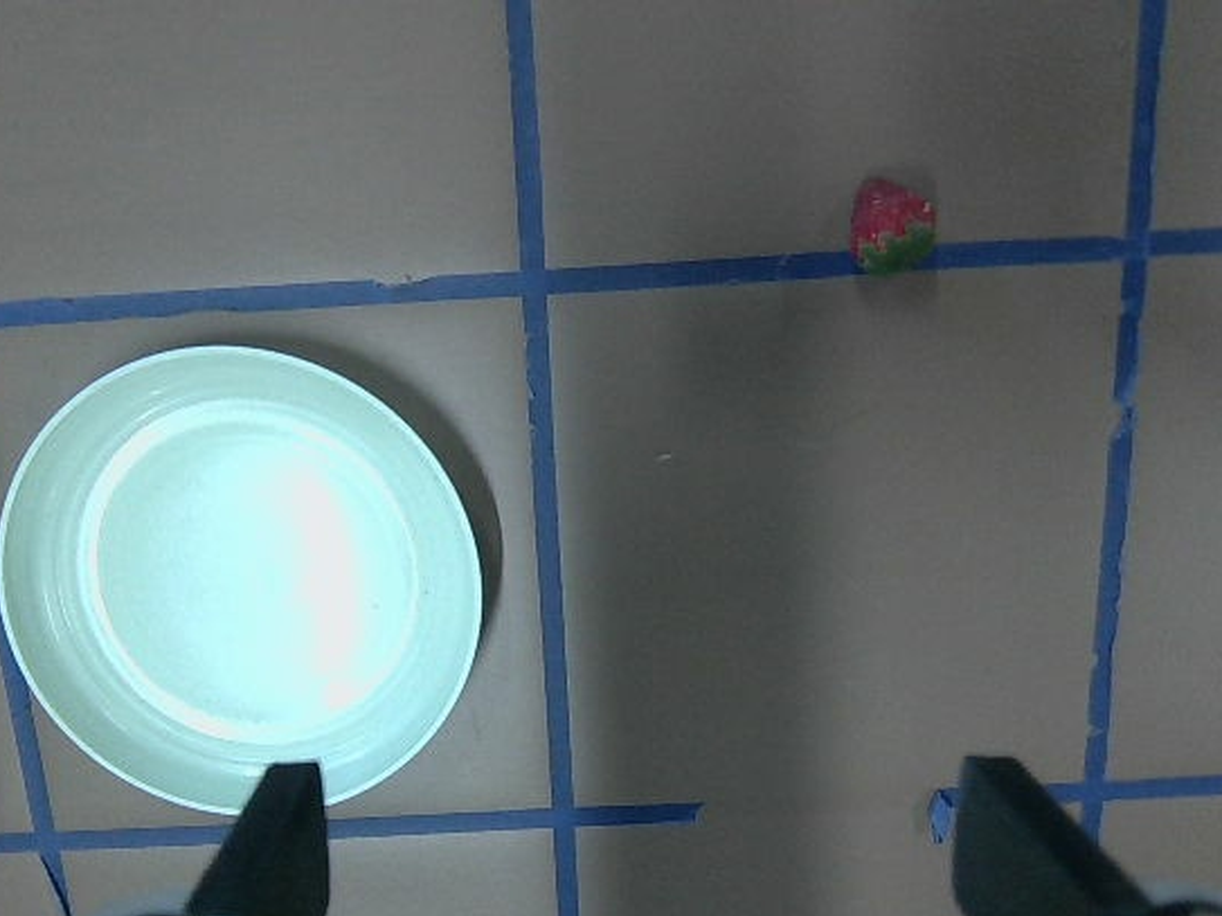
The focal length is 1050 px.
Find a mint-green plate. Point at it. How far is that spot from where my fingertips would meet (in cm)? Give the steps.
Where the fingertips would meet: at (638, 791), depth ≈ 15.9 cm
Mint-green plate: at (237, 563), depth ≈ 44.5 cm
Forward = object depth - fingertip depth = 44.5 - 15.9 = 28.6 cm
Right of the fingertips ≈ -14.9 cm
Down from the fingertips ≈ -2.7 cm
Straight-line distance = √(forward² + right² + down²) = √(28.6² + (-14.9)² + (-2.7)²) = 32.4 cm
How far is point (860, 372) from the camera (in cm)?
42.8
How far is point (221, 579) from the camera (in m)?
0.447
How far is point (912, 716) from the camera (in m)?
0.466
